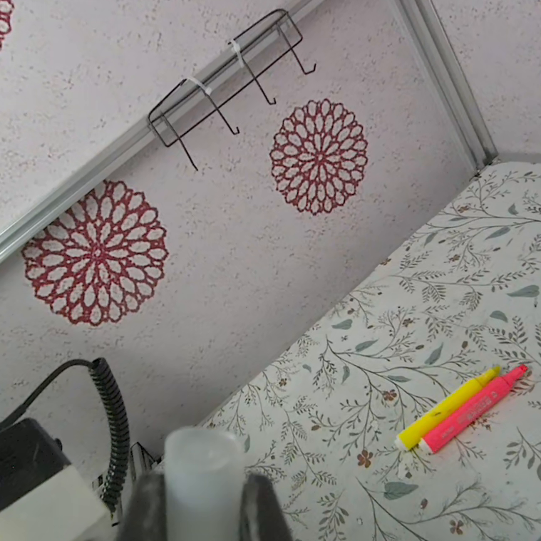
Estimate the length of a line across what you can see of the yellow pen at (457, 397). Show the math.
Physical size ~ 12.2 cm
Edges: (399, 447), (496, 365)
Size in pixels = sqrt((496 - 399)**2 + (447 - 365)**2) = 127 px
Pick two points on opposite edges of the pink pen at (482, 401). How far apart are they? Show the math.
Physical size ~ 12.0 cm
Edges: (425, 448), (525, 366)
Size in pixels = sqrt((525 - 425)**2 + (448 - 366)**2) = 129 px
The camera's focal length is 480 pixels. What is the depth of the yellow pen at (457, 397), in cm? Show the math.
Distance = focal length * physical size / size in pixels = 480 * 12.2 / 127 = 46.1 cm
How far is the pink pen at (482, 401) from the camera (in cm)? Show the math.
Distance = focal length * physical size / size in pixels = 480 * 12.0 / 129 = 44.7 cm
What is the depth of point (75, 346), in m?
0.71
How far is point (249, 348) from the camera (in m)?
0.79
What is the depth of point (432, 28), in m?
0.74
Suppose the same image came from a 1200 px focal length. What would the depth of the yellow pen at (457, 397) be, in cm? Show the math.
Distance = focal length * physical size / size in pixels = 1200 * 12.2 / 127 = 115.3 cm
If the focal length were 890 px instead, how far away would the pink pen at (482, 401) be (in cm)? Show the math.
Distance = focal length * physical size / size in pixels = 890 * 12.0 / 129 = 82.8 cm
